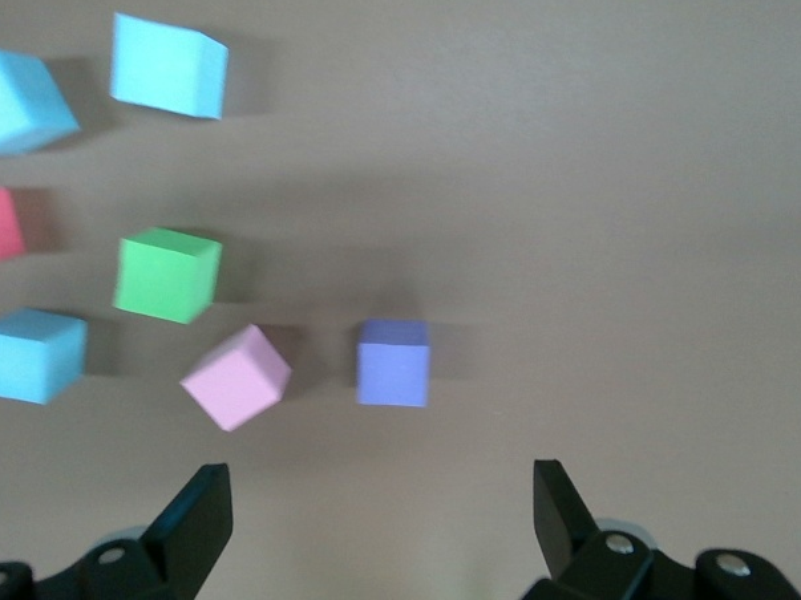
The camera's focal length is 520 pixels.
Along the approach vector, what's the offset from the TCP to the light blue foam cube near (169, 68)? No need to be exact. Use a full sentence.
=> Only counting the approach direction, the light blue foam cube near (169, 68) is forward of the fingertip plane by 10 inches.
The green block near (166, 267), left or right of the fingertips, and how much? No need to be exact. Use a full sentence.
=> With respect to the gripper tips, the lateral displacement of the green block near (166, 267) is 8 inches left.
Which is the shorter reach from the fingertips, the purple block near (237, 381) or the light blue block near (36, 347)? Use a full sentence.
=> Checking the purple block near (237, 381) against the light blue block near (36, 347), the one nearer my gripper is the purple block.
To grab the light blue foam cube near (169, 68), do I steer left or right? Use a full sentence.
=> In this image, the light blue foam cube near (169, 68) sits on the gripper's left.
From the fingertips, how far forward (along the gripper axis) is the green block near (166, 267)? No need to be exact. Use a full sentence.
=> In the gripper's forward direction, the gap from the tips to the green block near (166, 267) measures 11 inches.
wrist view, how much up or down to line the jaws with the light blue foam cube near (169, 68)? No need to be exact. Use a full sentence.
=> For the arm to point straight at the light blue foam cube near (169, 68), its up/down shift in the gripper's own frame is 8 inches up.
